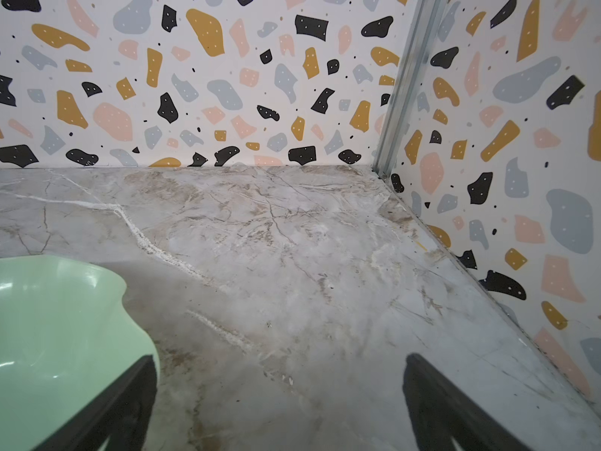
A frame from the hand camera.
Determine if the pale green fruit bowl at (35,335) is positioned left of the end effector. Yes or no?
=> Yes.
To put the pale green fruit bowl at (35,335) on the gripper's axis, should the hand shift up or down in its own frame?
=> Down.
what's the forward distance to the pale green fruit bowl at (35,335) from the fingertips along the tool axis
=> 6.6 cm.
